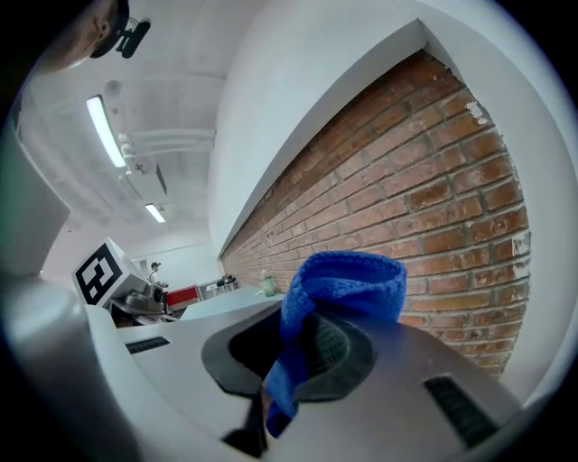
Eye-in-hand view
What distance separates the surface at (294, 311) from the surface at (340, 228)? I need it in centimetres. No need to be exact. 45 centimetres.
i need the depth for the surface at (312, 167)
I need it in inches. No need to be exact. 21 inches.
